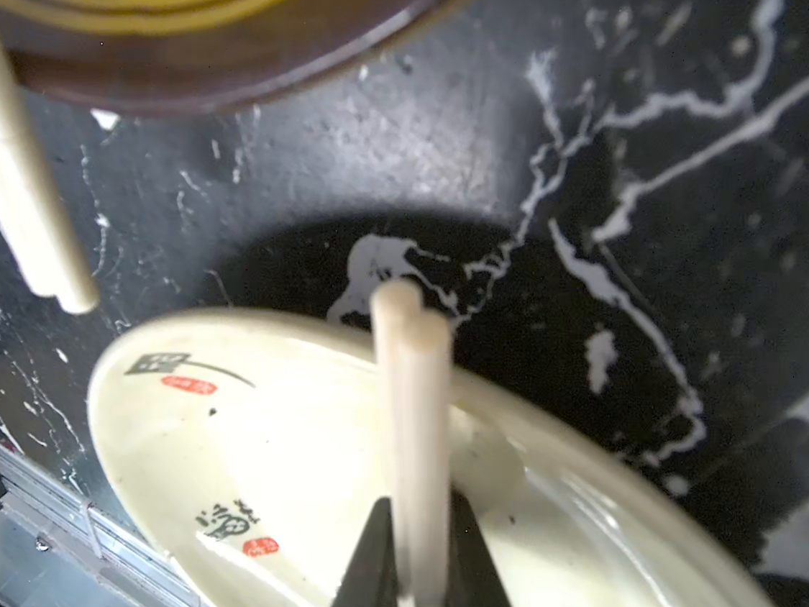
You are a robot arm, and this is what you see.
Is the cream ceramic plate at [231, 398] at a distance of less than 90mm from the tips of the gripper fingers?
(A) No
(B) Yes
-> (B) Yes
